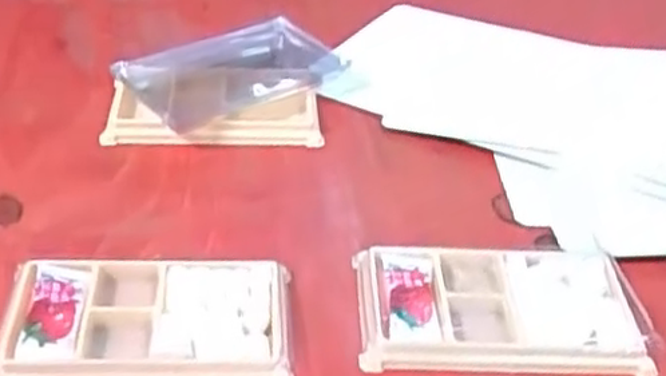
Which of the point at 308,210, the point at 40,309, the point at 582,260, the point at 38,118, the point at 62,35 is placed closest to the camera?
the point at 40,309

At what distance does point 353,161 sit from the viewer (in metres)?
0.53

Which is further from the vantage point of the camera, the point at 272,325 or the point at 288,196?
the point at 288,196

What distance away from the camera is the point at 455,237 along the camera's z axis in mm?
487

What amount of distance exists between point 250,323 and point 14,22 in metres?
0.38

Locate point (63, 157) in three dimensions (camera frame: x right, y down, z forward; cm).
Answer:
(-16.7, -1.9, 52.6)

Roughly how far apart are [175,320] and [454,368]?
5.24 inches

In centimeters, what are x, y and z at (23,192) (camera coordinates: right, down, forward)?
(-18.1, 0.2, 49.5)

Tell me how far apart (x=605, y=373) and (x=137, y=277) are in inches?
9.23

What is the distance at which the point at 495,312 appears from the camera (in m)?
0.43

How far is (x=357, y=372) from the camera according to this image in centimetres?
40.0

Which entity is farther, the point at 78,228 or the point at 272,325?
the point at 78,228

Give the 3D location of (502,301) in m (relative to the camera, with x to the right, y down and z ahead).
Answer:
(0.084, 0.057, 0.431)

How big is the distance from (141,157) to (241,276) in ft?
0.46

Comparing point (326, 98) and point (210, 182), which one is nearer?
point (210, 182)

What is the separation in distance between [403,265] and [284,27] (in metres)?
0.25

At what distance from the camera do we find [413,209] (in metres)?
0.51

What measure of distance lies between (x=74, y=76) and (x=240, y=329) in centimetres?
26.9

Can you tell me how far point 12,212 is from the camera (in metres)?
0.48

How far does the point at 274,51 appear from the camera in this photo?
0.62 meters

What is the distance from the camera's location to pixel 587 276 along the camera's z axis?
44.3 centimetres

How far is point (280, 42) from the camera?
2.041 feet

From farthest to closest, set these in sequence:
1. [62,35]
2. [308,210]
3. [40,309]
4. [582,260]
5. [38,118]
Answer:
[62,35] > [38,118] > [308,210] > [582,260] > [40,309]
